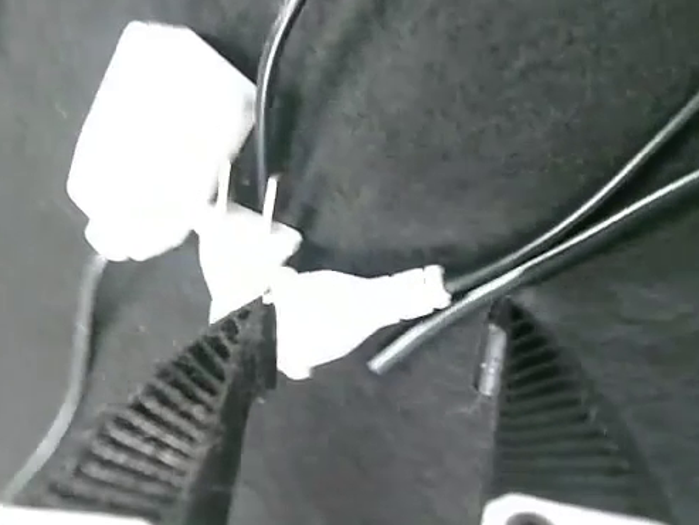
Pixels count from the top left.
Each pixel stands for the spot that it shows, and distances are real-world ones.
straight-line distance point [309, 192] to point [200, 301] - 4.8 cm
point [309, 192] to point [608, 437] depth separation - 5.8 cm
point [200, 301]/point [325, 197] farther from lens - Point [200, 301]
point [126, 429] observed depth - 9.3 cm
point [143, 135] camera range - 14.5 cm
